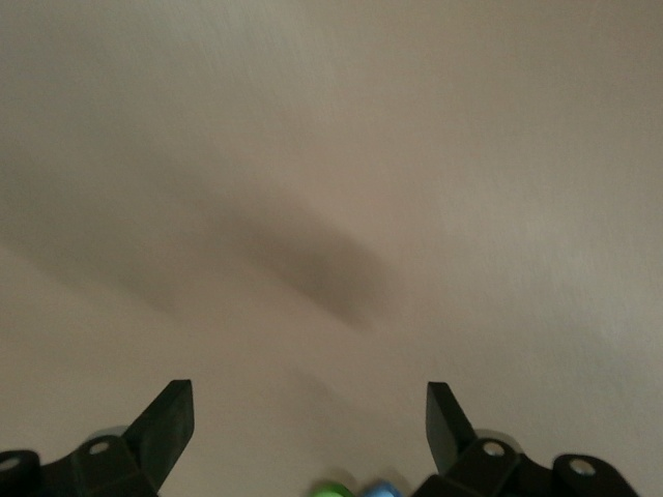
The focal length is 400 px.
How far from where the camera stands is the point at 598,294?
7.78 inches

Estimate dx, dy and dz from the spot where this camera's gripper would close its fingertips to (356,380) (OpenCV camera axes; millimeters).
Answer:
(22, 7, 53)

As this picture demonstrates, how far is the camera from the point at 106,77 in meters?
0.19

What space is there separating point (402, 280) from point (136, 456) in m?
0.14

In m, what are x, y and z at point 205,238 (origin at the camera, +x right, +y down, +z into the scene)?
(-0.066, -0.007, 0.204)

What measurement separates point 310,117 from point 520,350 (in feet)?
0.52

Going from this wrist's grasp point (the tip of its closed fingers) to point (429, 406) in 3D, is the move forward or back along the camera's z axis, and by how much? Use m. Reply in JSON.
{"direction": "back", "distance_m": 0.019}

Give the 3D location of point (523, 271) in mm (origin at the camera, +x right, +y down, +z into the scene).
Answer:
(93, 9, 197)

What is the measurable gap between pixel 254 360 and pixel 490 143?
0.533 feet

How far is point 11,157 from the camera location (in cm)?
20.0

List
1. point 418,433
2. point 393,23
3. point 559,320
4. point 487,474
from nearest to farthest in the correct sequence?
point 487,474
point 393,23
point 559,320
point 418,433

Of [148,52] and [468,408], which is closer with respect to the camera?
[148,52]

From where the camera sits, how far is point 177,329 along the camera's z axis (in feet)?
0.71

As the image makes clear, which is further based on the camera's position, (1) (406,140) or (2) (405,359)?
(2) (405,359)

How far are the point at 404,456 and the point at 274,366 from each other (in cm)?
9.1

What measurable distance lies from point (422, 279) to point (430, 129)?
72 mm

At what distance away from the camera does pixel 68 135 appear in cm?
19.6

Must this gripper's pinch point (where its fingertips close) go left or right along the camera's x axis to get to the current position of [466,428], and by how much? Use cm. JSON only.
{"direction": "right", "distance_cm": 4.9}

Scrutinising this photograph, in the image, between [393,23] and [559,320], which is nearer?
[393,23]

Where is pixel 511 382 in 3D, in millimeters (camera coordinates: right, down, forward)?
(94, 69, 212)

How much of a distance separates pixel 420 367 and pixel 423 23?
16.6cm

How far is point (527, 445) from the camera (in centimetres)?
22.0

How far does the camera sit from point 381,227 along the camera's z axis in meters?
0.20

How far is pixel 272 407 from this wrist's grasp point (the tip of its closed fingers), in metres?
0.07

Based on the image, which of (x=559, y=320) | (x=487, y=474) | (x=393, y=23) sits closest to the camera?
(x=487, y=474)

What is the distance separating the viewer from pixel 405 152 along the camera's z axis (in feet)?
0.62

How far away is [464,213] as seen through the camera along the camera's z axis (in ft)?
0.63
